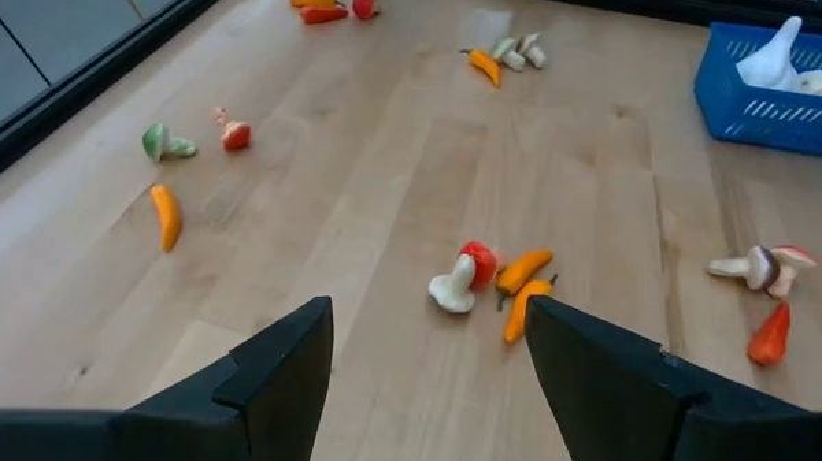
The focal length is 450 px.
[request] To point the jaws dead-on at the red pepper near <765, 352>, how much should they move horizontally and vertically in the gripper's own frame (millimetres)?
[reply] right by 211 millimetres; down by 91 millimetres
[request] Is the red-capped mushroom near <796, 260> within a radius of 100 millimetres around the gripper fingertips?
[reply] nope
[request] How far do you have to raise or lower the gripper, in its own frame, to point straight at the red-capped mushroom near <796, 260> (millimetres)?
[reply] down by 49 millimetres
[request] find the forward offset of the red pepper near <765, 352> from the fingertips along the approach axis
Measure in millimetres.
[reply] 126 millimetres
